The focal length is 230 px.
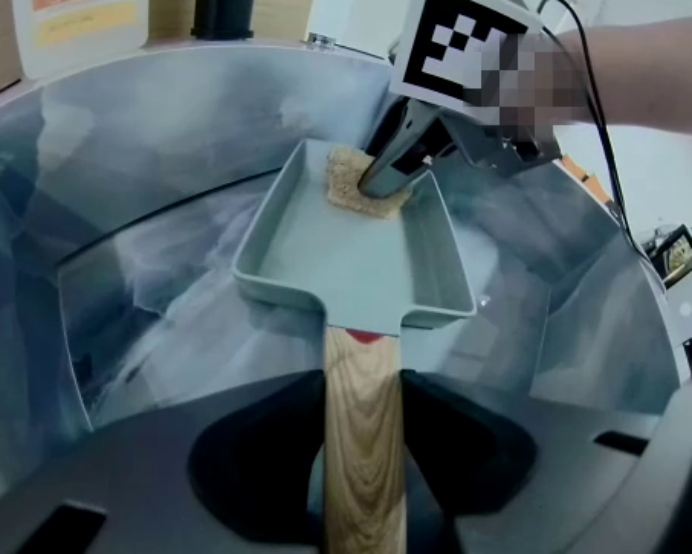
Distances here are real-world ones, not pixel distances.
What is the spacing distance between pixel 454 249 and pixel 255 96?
0.718 feet

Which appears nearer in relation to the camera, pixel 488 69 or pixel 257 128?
pixel 488 69

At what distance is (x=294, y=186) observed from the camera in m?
0.229

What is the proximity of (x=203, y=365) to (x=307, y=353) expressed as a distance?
2.55 inches

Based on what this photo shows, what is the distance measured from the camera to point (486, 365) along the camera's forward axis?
163mm

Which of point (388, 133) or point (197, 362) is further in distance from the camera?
point (388, 133)

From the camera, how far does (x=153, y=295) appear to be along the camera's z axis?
0.139 m

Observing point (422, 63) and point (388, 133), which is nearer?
point (422, 63)

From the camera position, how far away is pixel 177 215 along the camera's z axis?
183mm

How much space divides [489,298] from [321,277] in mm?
165

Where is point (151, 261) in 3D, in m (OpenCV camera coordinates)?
(-0.153, -0.010, 0.153)

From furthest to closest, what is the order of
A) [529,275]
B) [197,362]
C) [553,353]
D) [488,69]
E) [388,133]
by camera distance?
[529,275]
[388,133]
[553,353]
[197,362]
[488,69]

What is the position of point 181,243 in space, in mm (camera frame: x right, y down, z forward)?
(-137, -26, 169)

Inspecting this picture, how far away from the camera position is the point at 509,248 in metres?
0.258

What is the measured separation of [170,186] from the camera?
169 mm

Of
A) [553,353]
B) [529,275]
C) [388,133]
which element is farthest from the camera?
[529,275]

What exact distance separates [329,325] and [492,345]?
149 millimetres

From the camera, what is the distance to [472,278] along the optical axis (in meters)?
0.217

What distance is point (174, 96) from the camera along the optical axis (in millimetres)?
116

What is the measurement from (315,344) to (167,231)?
160 mm

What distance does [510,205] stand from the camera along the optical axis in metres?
0.232

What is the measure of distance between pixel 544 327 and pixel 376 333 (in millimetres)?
211

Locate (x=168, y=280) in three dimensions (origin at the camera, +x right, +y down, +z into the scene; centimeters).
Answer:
(-13.1, 0.4, 14.9)
